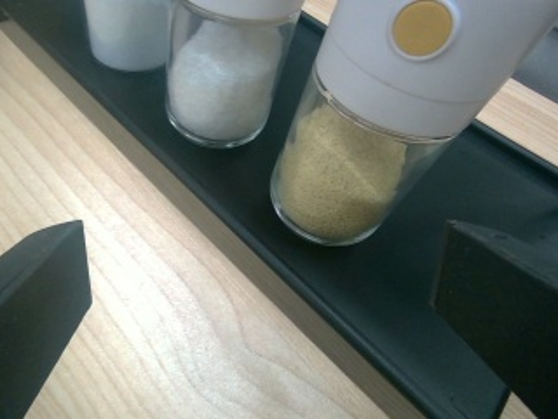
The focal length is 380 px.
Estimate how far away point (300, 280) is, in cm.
17.0
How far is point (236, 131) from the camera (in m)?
0.20
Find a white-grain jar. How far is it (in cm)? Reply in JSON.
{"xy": [225, 79], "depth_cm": 17.8}
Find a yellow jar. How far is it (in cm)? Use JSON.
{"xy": [346, 164], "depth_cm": 15.1}
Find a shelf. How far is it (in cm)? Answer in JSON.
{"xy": [382, 288], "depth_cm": 18.1}
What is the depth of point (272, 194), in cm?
19.6
